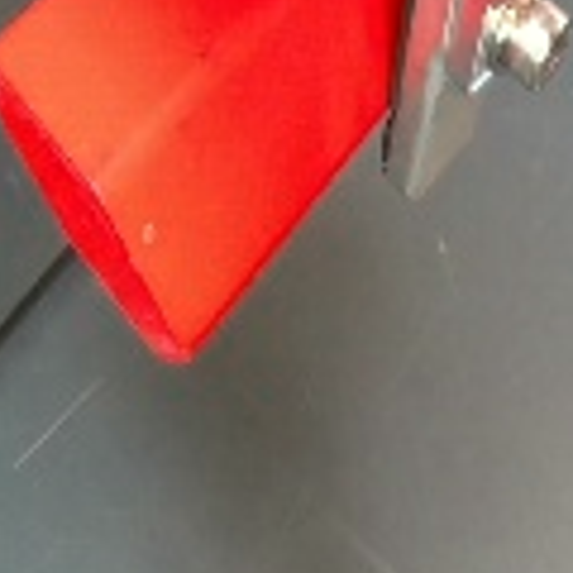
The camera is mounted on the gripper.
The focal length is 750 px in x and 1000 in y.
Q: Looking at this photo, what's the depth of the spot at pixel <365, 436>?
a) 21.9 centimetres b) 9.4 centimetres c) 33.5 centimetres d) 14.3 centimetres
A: a)
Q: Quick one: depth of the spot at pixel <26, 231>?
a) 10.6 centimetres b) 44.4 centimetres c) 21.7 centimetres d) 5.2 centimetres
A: c)
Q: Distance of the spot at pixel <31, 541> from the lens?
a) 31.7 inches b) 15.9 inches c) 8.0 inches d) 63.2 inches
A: c)
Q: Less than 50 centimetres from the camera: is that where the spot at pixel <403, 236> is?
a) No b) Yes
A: b)
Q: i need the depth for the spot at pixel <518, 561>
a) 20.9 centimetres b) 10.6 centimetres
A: a)
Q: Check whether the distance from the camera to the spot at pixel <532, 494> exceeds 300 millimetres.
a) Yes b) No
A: b)
